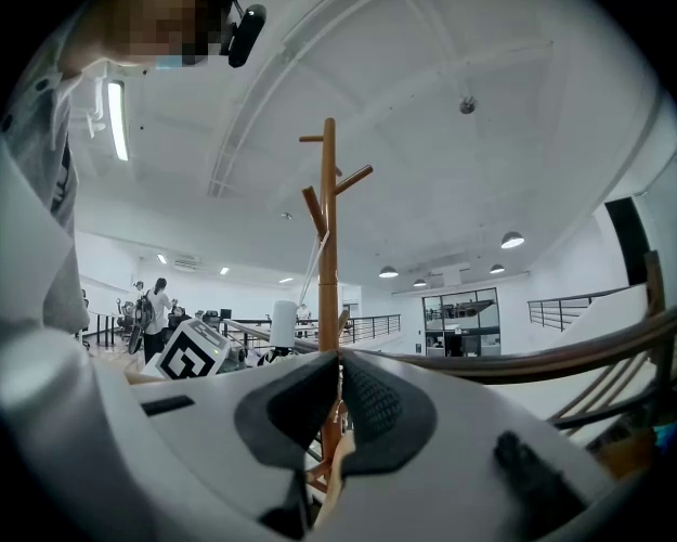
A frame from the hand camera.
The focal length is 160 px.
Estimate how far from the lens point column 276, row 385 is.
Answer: 0.06 m
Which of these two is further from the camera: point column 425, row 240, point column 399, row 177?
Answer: Point column 425, row 240
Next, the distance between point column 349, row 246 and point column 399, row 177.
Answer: 2.52 m
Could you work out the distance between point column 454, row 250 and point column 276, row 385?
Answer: 6.17 m
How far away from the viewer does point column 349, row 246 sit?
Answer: 4.87 m
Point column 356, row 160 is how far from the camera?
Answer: 2.44 m
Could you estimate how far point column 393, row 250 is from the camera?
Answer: 5.06 m
